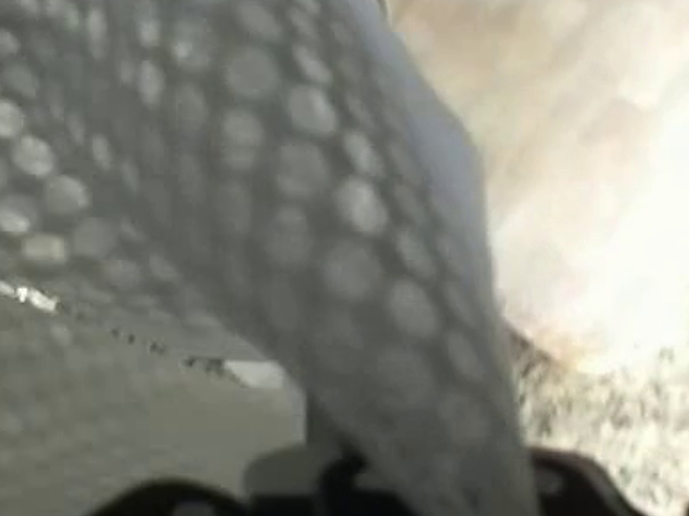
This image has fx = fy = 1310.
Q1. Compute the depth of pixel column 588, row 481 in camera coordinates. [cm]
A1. About 13.2 cm

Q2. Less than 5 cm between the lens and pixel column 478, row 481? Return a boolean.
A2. False

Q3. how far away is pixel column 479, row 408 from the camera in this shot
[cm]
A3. About 11.9 cm

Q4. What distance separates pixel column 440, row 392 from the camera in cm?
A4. About 11.9 cm

